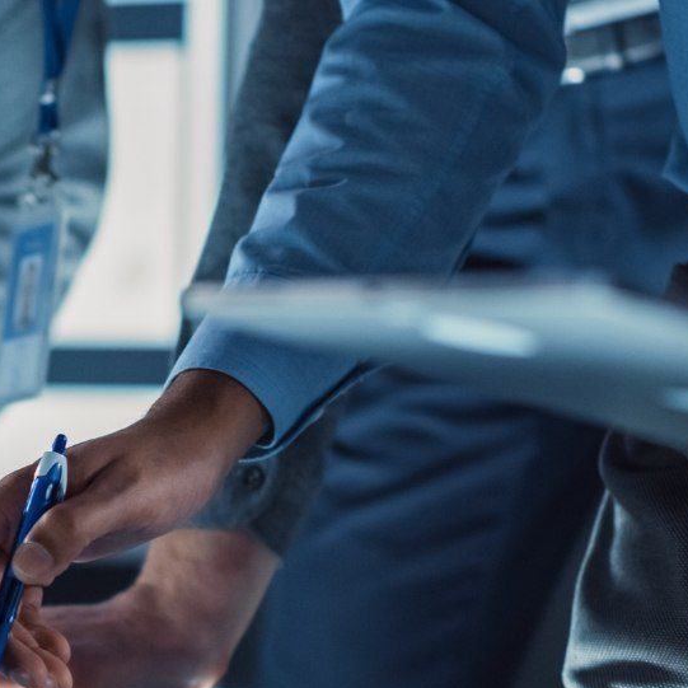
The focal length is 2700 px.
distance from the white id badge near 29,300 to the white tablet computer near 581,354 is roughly 79.4 cm
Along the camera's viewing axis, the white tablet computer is 75.4 cm out.
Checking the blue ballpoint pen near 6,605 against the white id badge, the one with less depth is the blue ballpoint pen.
